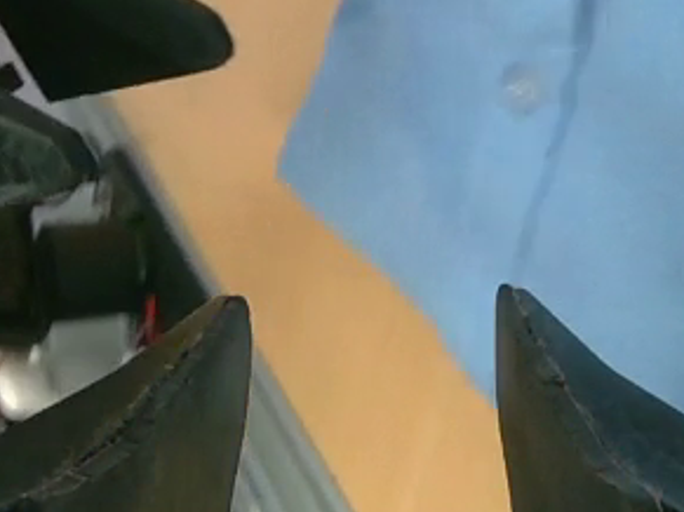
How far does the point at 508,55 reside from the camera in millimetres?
218

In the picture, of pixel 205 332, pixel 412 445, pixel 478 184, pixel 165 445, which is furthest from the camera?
pixel 412 445

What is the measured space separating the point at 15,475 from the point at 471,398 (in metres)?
0.24

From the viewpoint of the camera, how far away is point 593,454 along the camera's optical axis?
0.08m

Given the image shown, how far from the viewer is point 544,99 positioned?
8.26 inches

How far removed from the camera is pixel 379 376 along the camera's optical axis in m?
0.36

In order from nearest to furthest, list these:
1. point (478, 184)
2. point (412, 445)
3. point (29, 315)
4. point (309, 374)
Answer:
1. point (478, 184)
2. point (412, 445)
3. point (309, 374)
4. point (29, 315)

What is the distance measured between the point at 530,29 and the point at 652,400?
13.3 centimetres

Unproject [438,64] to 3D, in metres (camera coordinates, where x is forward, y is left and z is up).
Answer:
(0.256, -0.027, 0.054)

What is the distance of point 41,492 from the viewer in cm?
7.4

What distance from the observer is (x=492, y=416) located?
292 millimetres

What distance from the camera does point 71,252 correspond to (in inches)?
21.85

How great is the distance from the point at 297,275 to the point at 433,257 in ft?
0.50

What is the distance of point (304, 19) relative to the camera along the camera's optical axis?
385 millimetres

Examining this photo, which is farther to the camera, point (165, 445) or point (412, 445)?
point (412, 445)

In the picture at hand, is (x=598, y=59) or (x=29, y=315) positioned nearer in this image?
(x=598, y=59)

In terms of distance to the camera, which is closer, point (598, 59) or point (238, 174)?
point (598, 59)

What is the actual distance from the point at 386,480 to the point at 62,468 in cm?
28.8

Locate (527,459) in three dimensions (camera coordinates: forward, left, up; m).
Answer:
(0.115, -0.023, -0.025)

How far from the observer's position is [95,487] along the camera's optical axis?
0.08 meters

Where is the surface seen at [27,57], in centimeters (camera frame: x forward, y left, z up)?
(28.0, 9.4, 6.0)

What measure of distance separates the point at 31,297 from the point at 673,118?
1.405ft

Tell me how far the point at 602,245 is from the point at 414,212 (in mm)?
86
